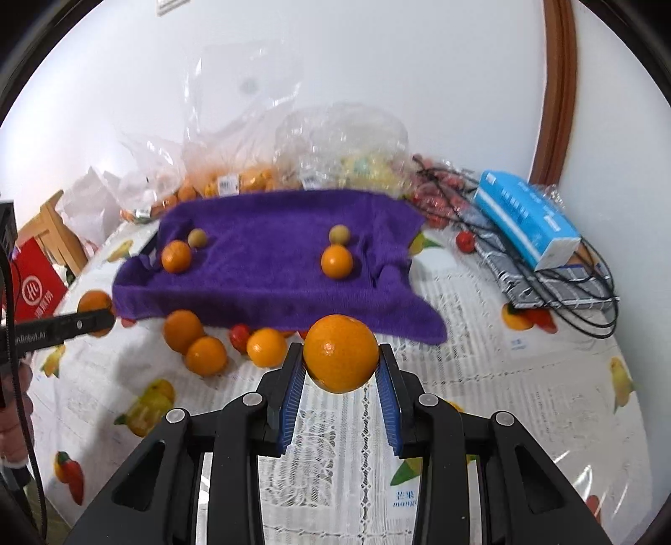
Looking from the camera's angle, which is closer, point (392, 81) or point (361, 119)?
point (361, 119)

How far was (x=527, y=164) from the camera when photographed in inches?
16.92

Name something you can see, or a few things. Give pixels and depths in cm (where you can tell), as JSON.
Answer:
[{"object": "black wire rack", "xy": [557, 289]}, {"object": "blue tissue pack", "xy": [524, 221], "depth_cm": 25.5}, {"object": "towel", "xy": [268, 276], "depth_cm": 27.4}, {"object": "tablecloth", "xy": [461, 335], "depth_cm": 21.8}, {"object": "red fruit", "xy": [240, 334], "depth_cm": 20.5}, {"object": "red box", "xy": [33, 289]}]

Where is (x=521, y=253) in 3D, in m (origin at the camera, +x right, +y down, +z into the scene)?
(0.232, -0.041, 0.272)

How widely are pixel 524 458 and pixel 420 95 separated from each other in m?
0.533

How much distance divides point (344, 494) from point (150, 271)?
1.114 feet

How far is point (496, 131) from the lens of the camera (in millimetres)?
395

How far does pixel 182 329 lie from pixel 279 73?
0.342m

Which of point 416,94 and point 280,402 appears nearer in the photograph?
point 280,402

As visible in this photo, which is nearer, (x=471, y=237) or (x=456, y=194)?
(x=471, y=237)

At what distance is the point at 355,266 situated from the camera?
0.273 m

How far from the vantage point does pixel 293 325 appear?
0.748 feet

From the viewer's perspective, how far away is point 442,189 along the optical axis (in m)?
0.347

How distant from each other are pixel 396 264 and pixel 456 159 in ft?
1.271

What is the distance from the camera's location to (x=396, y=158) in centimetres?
29.7

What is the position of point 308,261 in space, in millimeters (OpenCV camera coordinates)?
(-37, -27, 289)

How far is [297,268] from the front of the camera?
281mm

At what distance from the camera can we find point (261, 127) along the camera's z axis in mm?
311
